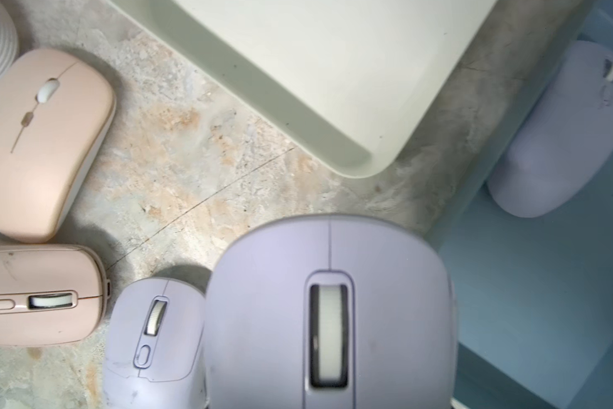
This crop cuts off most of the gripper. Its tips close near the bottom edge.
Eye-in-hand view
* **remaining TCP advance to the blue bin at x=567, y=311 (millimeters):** 109
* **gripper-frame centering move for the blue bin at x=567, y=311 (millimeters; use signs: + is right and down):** 188, 59
